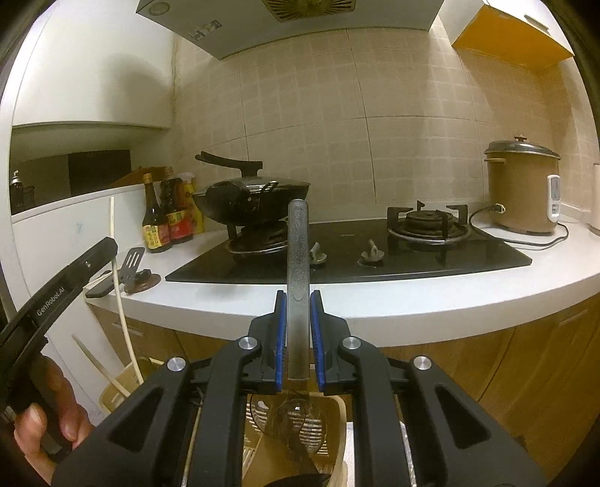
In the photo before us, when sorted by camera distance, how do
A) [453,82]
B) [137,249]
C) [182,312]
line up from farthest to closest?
[453,82] → [137,249] → [182,312]

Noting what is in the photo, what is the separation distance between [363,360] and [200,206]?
544mm

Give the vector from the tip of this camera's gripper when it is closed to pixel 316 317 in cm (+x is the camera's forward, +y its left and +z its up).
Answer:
(-3.1, -0.7, 0.4)

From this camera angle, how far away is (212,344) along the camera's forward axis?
341 millimetres

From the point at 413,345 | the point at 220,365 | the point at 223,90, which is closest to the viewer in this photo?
the point at 220,365

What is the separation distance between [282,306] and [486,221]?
735 mm

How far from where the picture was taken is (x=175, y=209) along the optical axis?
76.6 centimetres

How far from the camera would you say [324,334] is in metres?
0.087

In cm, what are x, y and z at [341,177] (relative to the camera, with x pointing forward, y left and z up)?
(78.2, -14.9, 23.2)

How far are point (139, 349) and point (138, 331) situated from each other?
9.1 centimetres

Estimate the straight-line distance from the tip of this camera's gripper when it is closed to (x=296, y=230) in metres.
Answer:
0.046

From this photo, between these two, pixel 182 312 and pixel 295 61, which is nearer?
pixel 182 312

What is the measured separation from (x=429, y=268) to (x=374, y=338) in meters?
0.154

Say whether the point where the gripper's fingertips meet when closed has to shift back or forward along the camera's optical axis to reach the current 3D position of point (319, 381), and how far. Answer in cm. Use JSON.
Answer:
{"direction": "back", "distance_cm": 6.2}

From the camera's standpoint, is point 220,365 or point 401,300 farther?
point 401,300

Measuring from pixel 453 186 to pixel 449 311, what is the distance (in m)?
0.673

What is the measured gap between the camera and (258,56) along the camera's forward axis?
0.690 meters

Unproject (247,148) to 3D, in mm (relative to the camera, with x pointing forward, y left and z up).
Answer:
(820, 197, 367)

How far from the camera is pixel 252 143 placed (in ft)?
2.659

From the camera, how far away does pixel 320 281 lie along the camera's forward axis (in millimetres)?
347

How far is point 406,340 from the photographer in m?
0.246

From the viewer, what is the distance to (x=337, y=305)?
283 millimetres

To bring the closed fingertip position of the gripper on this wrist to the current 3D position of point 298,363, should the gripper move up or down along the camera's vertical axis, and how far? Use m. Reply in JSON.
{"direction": "down", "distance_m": 0.031}

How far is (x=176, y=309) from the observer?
32.0 centimetres

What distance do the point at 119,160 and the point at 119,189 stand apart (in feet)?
1.513

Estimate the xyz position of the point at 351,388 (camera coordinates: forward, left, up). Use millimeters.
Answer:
(65, -18, -48)

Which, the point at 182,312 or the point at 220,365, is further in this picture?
the point at 182,312
